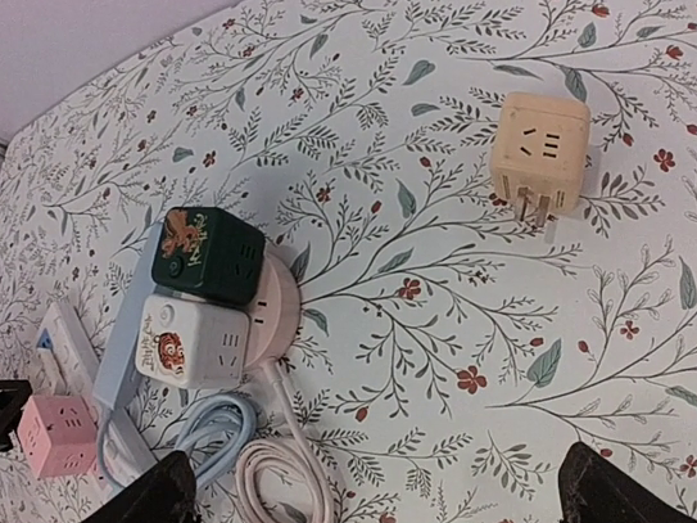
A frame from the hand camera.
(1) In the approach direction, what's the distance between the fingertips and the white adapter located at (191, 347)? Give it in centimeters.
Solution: 14 cm.
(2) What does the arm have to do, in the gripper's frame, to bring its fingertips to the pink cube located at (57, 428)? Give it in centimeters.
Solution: 28 cm to the left; 18 cm down; 14 cm forward.
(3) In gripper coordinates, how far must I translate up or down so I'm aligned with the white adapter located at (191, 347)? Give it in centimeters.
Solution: 7 cm down.
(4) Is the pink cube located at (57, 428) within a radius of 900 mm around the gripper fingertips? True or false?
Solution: True.
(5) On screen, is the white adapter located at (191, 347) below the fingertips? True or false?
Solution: False.
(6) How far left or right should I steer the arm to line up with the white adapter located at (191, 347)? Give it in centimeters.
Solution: 11 cm to the left.
